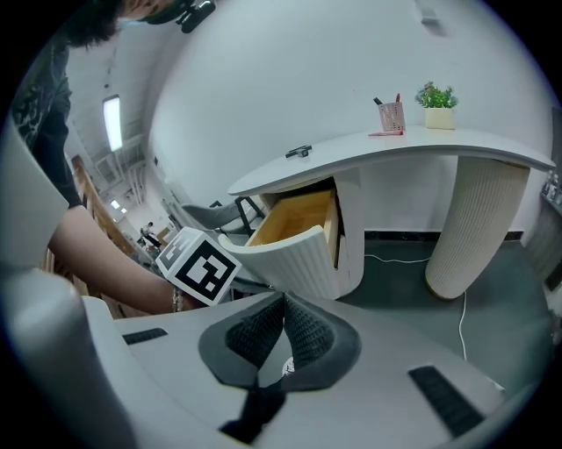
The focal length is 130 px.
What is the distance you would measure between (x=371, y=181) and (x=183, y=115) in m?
1.960

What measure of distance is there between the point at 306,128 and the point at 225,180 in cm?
103.3

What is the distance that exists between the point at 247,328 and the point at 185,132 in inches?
78.27

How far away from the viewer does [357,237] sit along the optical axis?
513 mm

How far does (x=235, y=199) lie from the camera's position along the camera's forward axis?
94.7 cm

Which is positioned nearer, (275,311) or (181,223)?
(275,311)

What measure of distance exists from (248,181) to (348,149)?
302 millimetres

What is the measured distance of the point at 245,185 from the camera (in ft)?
1.220

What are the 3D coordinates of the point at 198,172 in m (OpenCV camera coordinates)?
(-1.129, -0.676, 1.542)

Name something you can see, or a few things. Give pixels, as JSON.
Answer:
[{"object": "cup", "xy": [391, 114]}, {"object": "open drawer", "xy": [294, 232]}]

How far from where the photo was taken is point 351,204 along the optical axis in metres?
0.414

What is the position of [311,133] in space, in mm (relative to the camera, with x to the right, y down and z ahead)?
(173, -553, 725)

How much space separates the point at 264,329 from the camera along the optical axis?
0.245ft

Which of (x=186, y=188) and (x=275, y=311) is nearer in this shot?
(x=275, y=311)

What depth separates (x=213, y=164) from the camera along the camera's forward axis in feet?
4.298

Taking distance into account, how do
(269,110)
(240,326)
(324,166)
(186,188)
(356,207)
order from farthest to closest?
(186,188) → (269,110) → (356,207) → (324,166) → (240,326)

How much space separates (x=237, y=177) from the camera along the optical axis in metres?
1.264

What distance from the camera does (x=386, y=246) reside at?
0.848m
